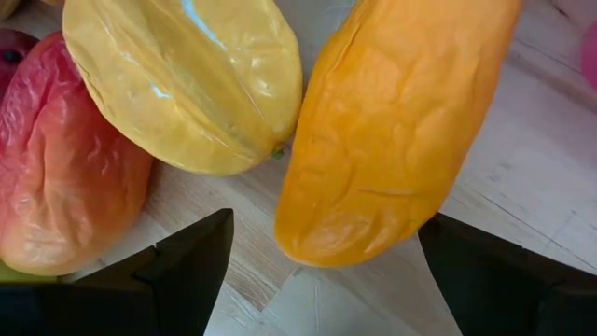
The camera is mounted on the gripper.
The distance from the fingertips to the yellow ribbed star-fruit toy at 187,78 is 6.5 centimetres.
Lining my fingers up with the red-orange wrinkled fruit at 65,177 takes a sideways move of 10.5 centimetres to the left.
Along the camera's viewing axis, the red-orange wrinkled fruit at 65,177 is 12.2 centimetres out.
